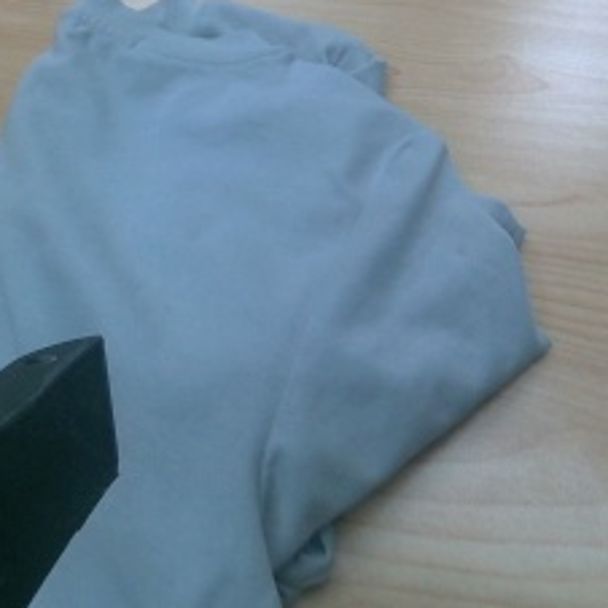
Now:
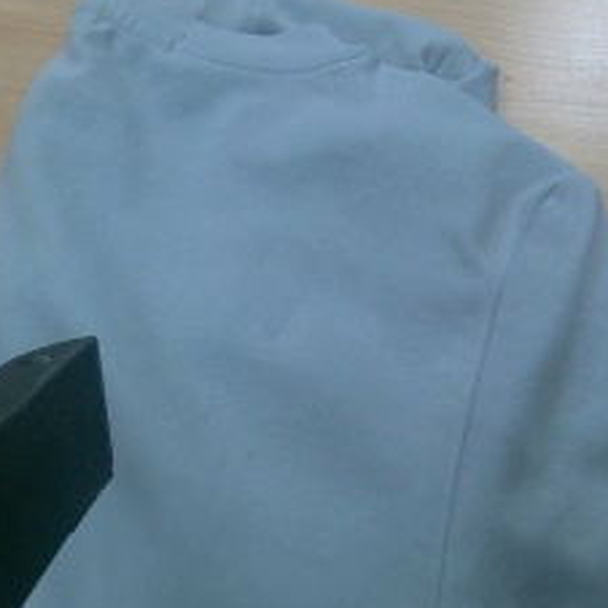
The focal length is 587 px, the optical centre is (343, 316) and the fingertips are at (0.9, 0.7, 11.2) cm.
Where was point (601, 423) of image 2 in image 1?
[423, 295]
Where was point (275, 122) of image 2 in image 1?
[210, 99]
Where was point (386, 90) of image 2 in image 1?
[296, 76]
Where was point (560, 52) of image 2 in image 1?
[439, 52]
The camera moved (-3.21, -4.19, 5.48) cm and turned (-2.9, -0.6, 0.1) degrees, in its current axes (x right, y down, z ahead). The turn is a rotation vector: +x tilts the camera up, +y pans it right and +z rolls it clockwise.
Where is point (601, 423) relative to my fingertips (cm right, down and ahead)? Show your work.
Same point in image 1: (423, 295)
Lens distortion: small
With the camera's turn undone = (423, 295) rotated by (2.9, 0.6, -0.1) degrees = (429, 265)
Parallax in x = 429 - 601 = -172 px
Pixels from centre = 429 - 343 = 86 px
Depth = (focal length × move right - pixels from centre × move ahead) / parallax = (587 × (-3.21) - 86 × 5.48) / (-172) = (-1884.27 - 471.28) / (-172) = -2355.55 / (-172) = 13.7 cm
Right of the camera = (x - centre x) × depth / focal length = (601 - 343) × 13.7 / 587 = 6.0 cm
Down from the camera = (y - centre y) × depth / focal length = (423 - 316) × 13.7 / 587 = 2.5 cm
From the fingertips = (right, down, depth) - fingertips = (6.0, 2.5, 13.7) - (0.9, 0.7, 11.2) = (5.1, 1.8, 2.5) cm
Would closing now pinch that exact spot? no
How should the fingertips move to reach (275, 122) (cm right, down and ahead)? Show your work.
Same point in image 1: (210, 99)
Lens distortion: small
With the camera's turn undone = (210, 99) rotated by (2.9, 0.6, -0.1) degrees = (213, 65)
Parallax in x = 213 - 275 = -62 px
Pixels from centre = 213 - 343 = -130 px
Depth = (focal length × move right - pixels from centre × move ahead) / parallax = (587 × (-3.21) - (-130) × 5.48) / (-62) = (-1884.27 - (-712.4)) / (-62) = -1171.87 / (-62) = 18.9 cm
Right of the camera = (x - centre x) × depth / focal length = (275 - 343) × 18.9 / 587 = -2.2 cm
Down from the camera = (y - centre y) × depth / focal length = (122 - 316) × 18.9 / 587 = -6.2 cm
From the fingertips = (right, down, depth) - fingertips = (-2.2, -6.2, 18.9) - (0.9, 0.7, 11.2) = (-3.1, -6.9, 7.7) cm
Would closing now pinch that exact spot? no
